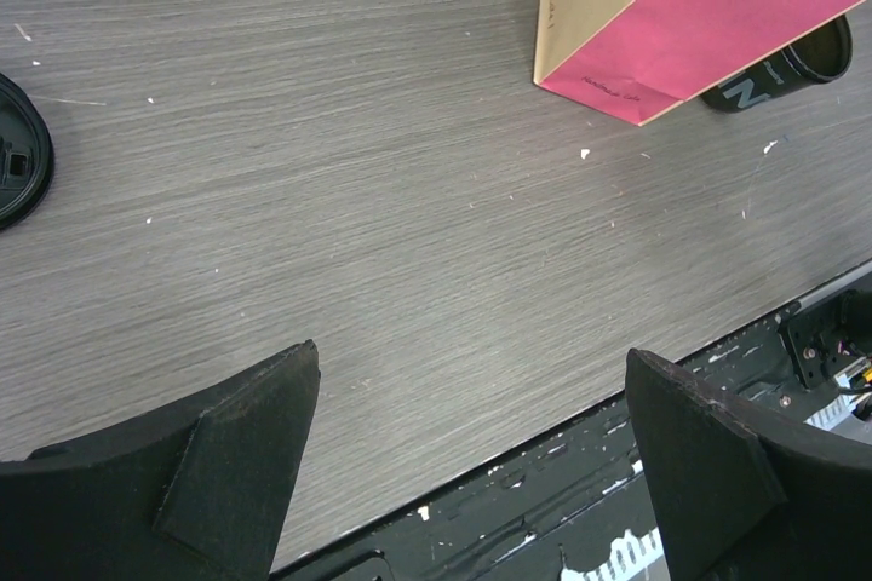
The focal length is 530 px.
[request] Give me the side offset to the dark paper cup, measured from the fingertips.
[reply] Right: 27.7 cm.
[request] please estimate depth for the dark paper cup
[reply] 42.9 cm.
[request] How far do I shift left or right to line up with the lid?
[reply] Left: 23.8 cm.
